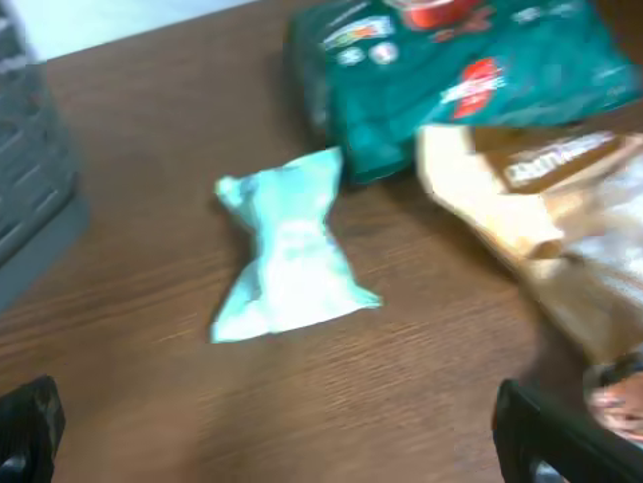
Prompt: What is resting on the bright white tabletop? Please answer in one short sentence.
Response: The tabletop is brown rather than white, and several packets rest on it.

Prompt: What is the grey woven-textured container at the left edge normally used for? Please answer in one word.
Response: Storage

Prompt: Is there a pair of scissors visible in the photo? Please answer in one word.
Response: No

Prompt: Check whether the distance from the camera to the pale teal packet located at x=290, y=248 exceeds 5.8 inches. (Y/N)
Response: Y

